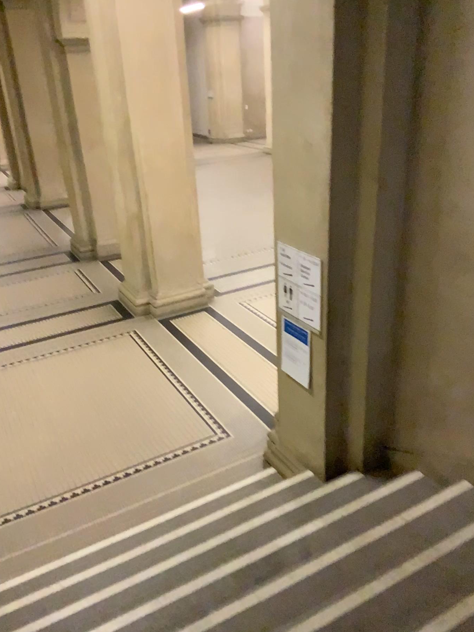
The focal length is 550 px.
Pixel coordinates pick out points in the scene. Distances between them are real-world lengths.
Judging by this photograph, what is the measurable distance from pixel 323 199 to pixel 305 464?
71.2 inches

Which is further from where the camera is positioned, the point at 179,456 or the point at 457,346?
the point at 179,456

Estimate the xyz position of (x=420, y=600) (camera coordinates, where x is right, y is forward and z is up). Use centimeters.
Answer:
(68, 205, -106)

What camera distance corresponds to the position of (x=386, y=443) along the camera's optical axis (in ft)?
11.0

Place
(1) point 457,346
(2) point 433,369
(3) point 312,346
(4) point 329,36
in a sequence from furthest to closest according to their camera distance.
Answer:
1. (3) point 312,346
2. (2) point 433,369
3. (1) point 457,346
4. (4) point 329,36

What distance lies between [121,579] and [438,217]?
238cm

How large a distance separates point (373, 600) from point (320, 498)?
3.92ft

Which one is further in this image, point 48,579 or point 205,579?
point 48,579

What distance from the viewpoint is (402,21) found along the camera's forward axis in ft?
7.86

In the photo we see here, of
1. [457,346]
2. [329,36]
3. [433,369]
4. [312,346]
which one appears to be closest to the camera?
[329,36]

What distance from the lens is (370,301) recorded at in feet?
9.63

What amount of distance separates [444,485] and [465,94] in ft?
6.41

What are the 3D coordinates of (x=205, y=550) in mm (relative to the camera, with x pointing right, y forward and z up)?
(-166, 2931, -1242)

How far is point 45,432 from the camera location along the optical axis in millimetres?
4737

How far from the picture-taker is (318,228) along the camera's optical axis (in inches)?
115

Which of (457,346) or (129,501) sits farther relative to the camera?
(129,501)

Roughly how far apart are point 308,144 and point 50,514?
3016 millimetres

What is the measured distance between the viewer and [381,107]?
2541mm

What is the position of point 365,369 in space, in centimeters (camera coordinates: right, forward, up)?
(73, 313, -31)

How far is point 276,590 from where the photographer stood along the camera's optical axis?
2.31m

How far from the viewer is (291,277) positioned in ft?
10.6

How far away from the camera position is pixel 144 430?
4.71 meters

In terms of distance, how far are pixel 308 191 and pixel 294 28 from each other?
2.56 feet
